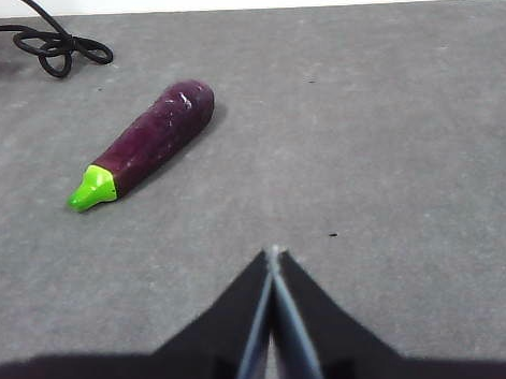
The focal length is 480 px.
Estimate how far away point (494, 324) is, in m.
0.252
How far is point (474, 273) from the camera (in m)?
0.281
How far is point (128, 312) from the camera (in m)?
0.264
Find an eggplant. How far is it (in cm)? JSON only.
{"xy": [178, 115], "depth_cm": 38.7}
